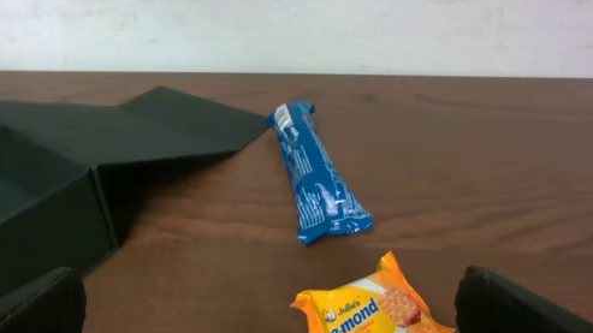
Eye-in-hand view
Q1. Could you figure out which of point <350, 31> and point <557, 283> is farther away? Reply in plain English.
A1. Looking at point <350, 31> and point <557, 283>, the one further back is point <350, 31>.

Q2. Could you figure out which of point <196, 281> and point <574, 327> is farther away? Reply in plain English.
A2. Looking at point <196, 281> and point <574, 327>, the one further back is point <196, 281>.

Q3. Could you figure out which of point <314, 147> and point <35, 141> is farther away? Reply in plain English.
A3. Looking at point <314, 147> and point <35, 141>, the one further back is point <314, 147>.

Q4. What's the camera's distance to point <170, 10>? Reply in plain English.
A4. Point <170, 10> has a depth from the camera of 557 mm.

